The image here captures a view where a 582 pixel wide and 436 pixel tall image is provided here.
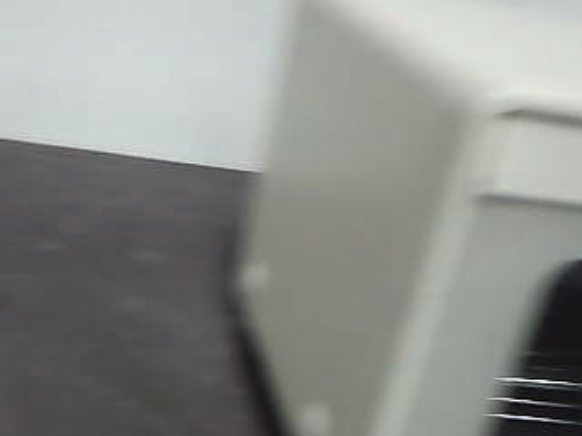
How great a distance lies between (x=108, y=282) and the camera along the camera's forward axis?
20.64 inches

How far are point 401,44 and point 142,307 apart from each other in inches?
10.82

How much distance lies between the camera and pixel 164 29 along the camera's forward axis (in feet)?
2.348

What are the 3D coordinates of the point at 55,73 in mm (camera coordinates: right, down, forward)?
(-203, -125, 711)

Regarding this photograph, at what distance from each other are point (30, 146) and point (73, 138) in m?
0.039

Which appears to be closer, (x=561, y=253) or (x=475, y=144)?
(x=475, y=144)

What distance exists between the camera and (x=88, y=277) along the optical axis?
0.526 m

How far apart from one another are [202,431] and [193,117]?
0.406m

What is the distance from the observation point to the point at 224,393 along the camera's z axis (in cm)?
43.6

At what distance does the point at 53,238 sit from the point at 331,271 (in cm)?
30.2

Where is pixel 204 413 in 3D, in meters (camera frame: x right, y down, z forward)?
(-0.044, 0.100, 0.415)

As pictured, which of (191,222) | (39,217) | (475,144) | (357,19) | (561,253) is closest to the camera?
(475,144)

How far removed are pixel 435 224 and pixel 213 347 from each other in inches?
10.24

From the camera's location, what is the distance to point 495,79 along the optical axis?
24.3cm

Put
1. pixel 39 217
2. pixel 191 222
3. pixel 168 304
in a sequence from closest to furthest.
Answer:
1. pixel 168 304
2. pixel 39 217
3. pixel 191 222

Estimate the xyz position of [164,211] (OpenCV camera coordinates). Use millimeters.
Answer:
(-100, -5, 651)

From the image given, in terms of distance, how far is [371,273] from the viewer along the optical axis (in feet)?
0.939

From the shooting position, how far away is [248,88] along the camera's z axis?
75.1cm

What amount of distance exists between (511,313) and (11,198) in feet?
1.469

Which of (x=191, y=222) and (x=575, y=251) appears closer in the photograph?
(x=575, y=251)

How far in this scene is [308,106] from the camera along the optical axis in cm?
37.9

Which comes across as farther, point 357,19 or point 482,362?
point 357,19

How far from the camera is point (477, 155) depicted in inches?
9.31
